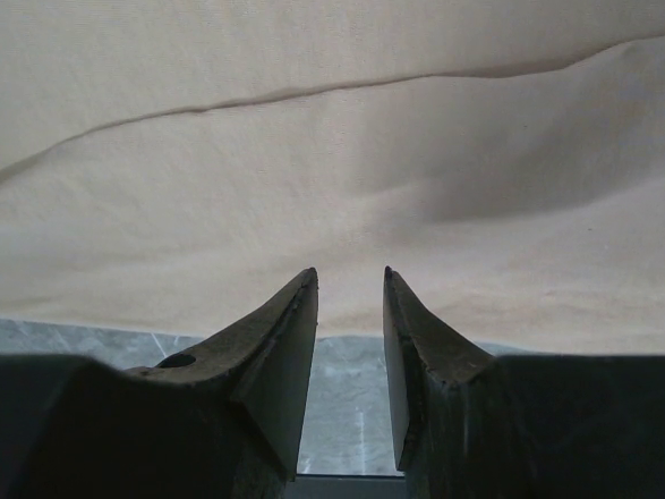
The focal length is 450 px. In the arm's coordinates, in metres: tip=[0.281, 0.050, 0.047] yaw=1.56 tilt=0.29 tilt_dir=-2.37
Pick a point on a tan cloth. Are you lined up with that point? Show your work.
Tan cloth: pixel (543, 204)
Where the gripper would land: (371, 214)
Error right in the image ≈ 0.063 m
Error up in the image ≈ 0.014 m
Image right, in the arm's axes = (cos(yaw), sin(yaw)) = (cos(1.56), sin(1.56)) = (0.011, 1.000)
Image up, in the arm's axes = (-sin(yaw), cos(yaw)) = (-1.000, 0.011)
Move = error right × image right + error up × image up = 0.063 × (0.011, 1.000) + 0.014 × (-1.000, 0.011) = (-0.013, 0.063) m
New position = tip + move = (0.281, 0.050) + (-0.013, 0.063) = (0.268, 0.113) m
Length of the move = √((-0.013)² + 0.063²) = 0.064 m
Lined up (within 0.02 m)? 0.064 ≥ 0.02, so no
